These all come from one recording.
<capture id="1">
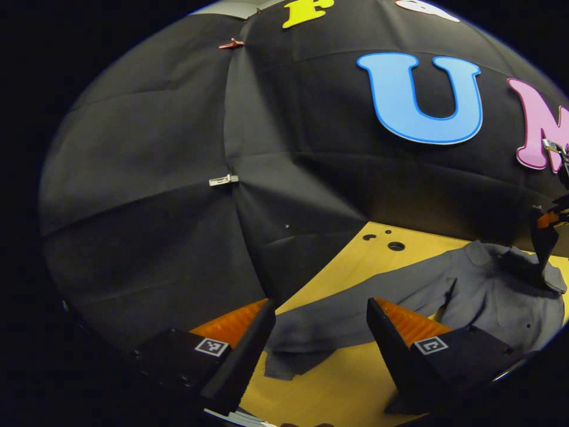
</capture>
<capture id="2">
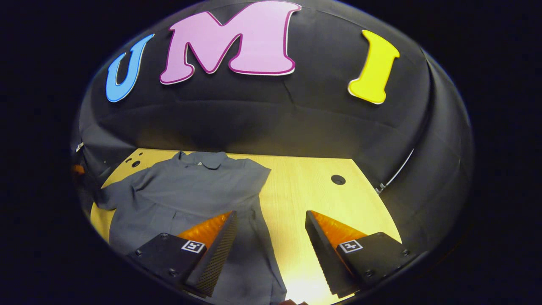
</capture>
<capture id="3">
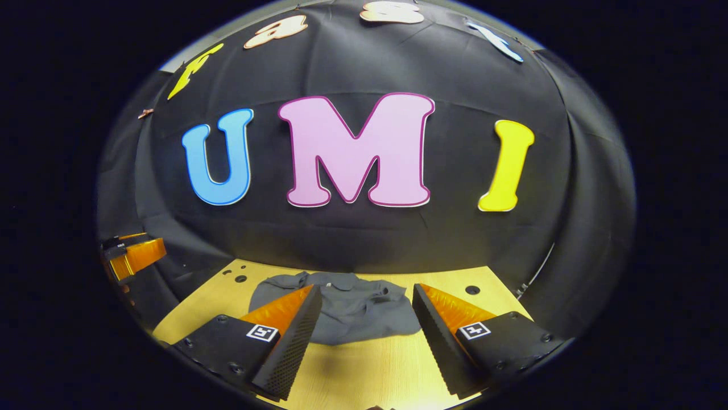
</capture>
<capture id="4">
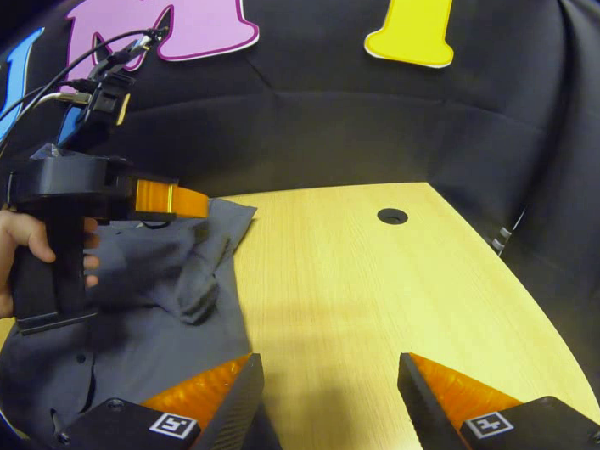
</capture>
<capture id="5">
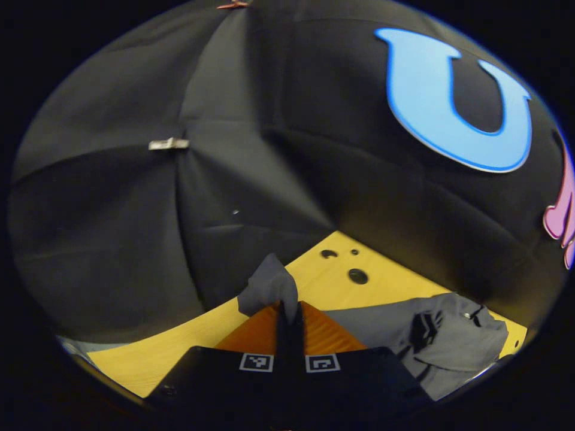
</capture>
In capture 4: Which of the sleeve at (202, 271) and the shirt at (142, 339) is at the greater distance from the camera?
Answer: That would be the sleeve.
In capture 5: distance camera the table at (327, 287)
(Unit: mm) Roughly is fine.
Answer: About 368 millimeters from the camera.
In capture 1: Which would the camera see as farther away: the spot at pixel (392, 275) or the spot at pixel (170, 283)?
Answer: It would be the spot at pixel (170, 283).
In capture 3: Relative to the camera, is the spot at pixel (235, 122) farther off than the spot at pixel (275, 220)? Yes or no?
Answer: No.
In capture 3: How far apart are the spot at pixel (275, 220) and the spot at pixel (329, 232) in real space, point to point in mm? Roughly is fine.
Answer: The distance is about 168 millimeters.
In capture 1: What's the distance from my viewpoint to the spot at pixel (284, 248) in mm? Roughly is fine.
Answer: Close to 692 millimeters.
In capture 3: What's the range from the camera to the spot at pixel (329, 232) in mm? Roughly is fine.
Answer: The depth is 508 millimeters.
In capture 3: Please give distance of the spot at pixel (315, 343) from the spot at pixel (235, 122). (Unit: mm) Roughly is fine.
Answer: Somewhere around 666 millimeters.
